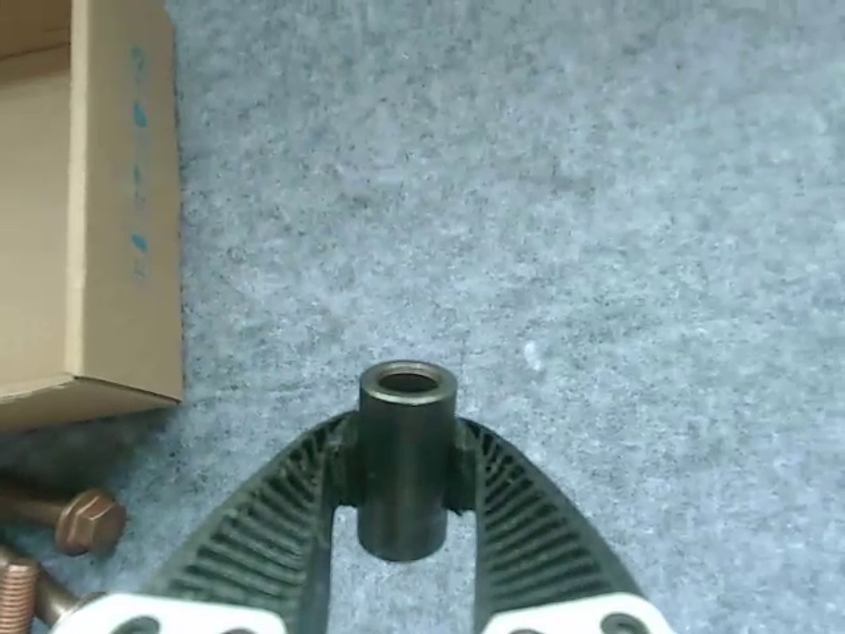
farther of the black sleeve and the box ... the box
